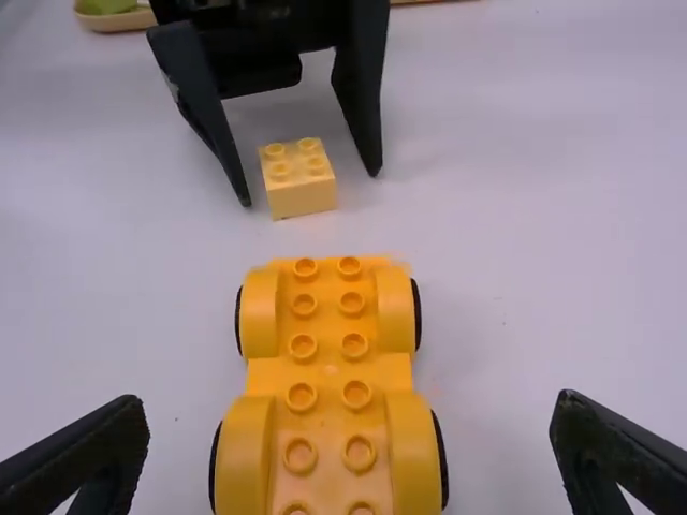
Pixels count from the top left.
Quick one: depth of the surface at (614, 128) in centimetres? 24.5 centimeters
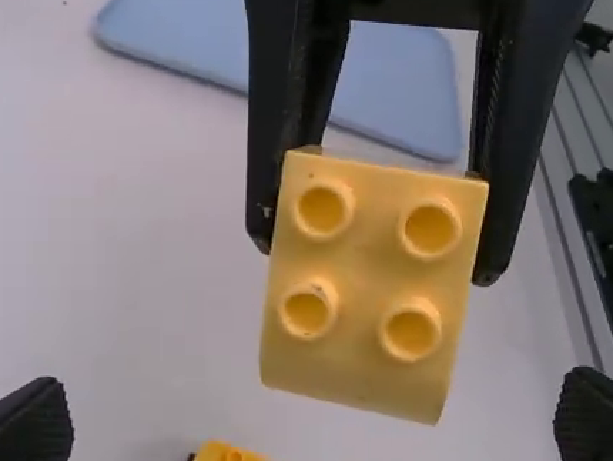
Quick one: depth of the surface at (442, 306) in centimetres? 8.2 centimeters
